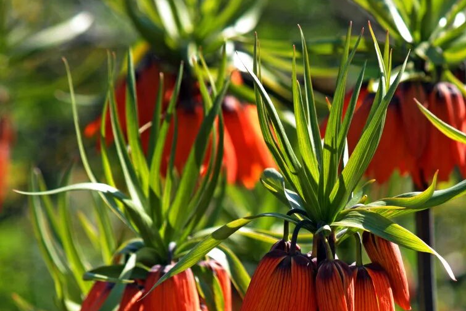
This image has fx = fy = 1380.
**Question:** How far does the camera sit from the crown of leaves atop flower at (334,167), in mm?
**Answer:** 646

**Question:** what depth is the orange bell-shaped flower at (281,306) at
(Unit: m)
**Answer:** 0.655

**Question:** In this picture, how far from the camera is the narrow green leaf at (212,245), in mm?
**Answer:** 656

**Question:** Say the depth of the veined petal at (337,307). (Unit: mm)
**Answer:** 649

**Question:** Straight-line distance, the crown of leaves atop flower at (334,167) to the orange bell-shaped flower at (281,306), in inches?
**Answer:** 2.8

